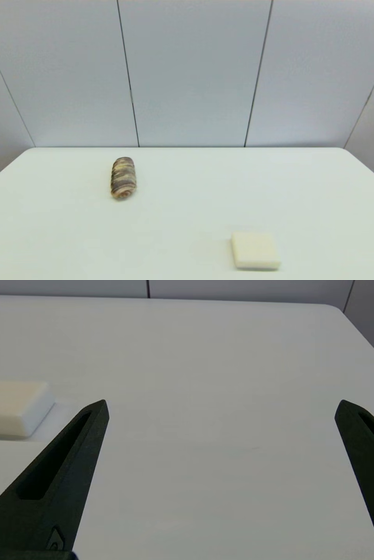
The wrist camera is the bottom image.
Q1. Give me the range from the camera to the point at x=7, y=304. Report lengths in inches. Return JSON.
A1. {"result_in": 23.4}

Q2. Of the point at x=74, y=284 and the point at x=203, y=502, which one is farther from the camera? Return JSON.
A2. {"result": "point at x=74, y=284"}

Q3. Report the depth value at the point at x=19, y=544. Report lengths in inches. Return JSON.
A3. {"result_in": 2.8}

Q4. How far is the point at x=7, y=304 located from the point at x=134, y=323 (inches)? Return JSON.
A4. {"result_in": 11.0}

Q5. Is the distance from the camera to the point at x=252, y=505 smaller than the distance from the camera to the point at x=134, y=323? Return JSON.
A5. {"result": true}

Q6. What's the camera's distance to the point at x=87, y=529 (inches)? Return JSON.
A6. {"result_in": 10.0}

